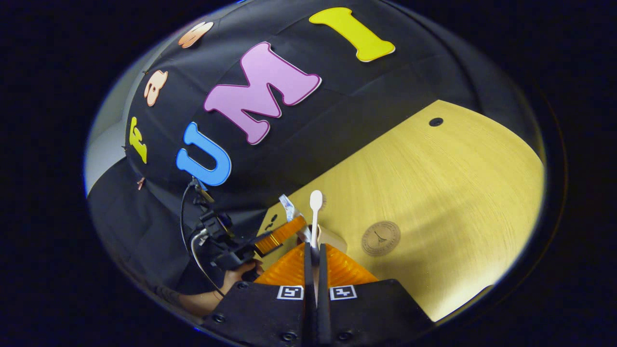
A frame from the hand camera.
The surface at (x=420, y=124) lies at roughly 16 in from the camera.
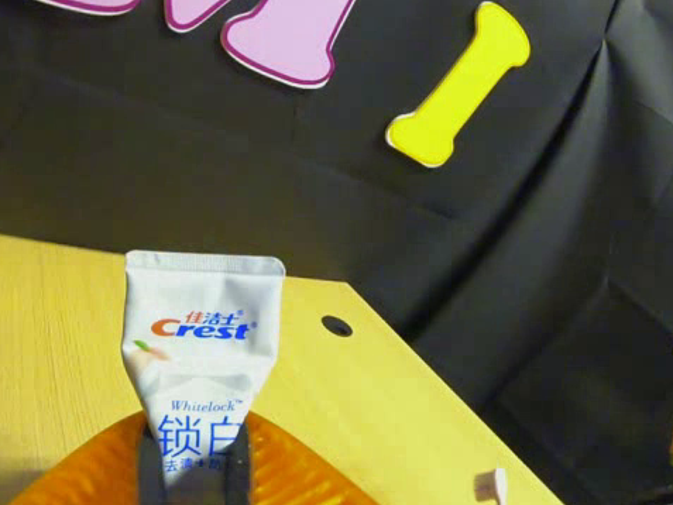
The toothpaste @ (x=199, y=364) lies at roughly 5 in from the camera.
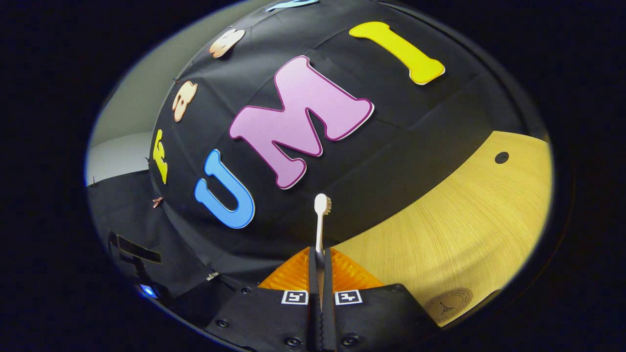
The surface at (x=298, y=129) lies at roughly 16 in from the camera.
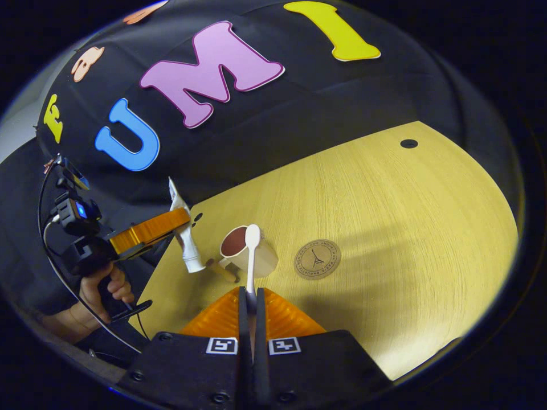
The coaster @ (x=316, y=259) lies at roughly 12 in from the camera.
